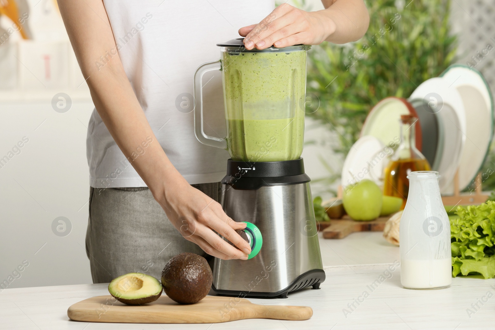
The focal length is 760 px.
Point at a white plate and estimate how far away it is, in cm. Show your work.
Pixel: (446, 126)
Edges: (438, 77), (452, 191)
Size in pixels = √((452 − 438)² + (191 − 77)²) = 115 px
Physical size ≈ 26.9 cm
Distance from the camera = focal length × physical size / size in pixels = 760 × 26.9 / 115 = 177.8 cm
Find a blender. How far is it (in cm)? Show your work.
Pixel: (265, 170)
Edges: (241, 38), (275, 295)
Size in pixels = √((275 − 241)² + (295 − 38)²) = 259 px
Physical size ≈ 37.9 cm
Distance from the camera = focal length × physical size / size in pixels = 760 × 37.9 / 259 = 111.2 cm
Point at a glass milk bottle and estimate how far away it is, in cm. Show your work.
Pixel: (424, 235)
Edges: (423, 170), (427, 288)
Size in pixels = √((427 − 423)² + (288 − 170)²) = 118 px
Physical size ≈ 17.5 cm
Distance from the camera = focal length × physical size / size in pixels = 760 × 17.5 / 118 = 112.7 cm
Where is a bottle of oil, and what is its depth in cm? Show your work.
Pixel: (404, 161)
Edges: (401, 208), (413, 116)
Size in pixels = √((413 − 401)² + (208 − 116)²) = 93 px
Physical size ≈ 20.2 cm
Distance from the camera = focal length × physical size / size in pixels = 760 × 20.2 / 93 = 165.1 cm
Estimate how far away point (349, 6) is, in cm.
131.1
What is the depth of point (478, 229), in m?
1.228
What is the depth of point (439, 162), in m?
1.808
